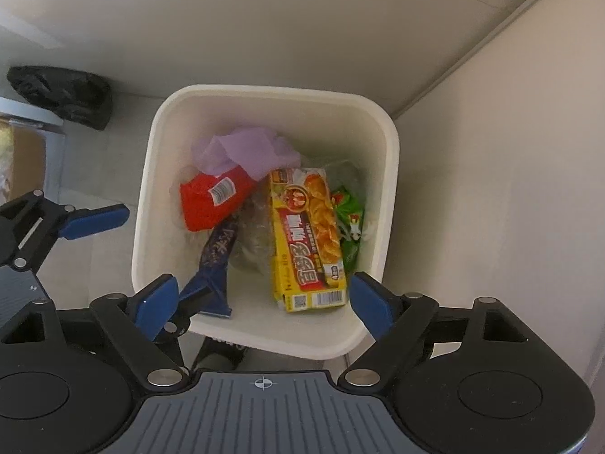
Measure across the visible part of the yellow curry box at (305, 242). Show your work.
Physical size ≈ 15.7 cm
Edge pixels: (298, 168), (312, 310)
Apparent size = √((312 − 298)² + (310 − 168)²) = 143 px
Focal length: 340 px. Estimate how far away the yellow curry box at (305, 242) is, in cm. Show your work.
Distance = focal length × physical size ÷ apparent size = 340 × 15.7 ÷ 143 = 37.3 cm
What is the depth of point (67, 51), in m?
0.42
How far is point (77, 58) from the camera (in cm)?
45.0
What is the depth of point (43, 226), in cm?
17.2
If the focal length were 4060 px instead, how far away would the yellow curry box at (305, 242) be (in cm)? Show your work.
Distance = focal length × physical size ÷ apparent size = 4060 × 15.7 ÷ 143 = 445.7 cm
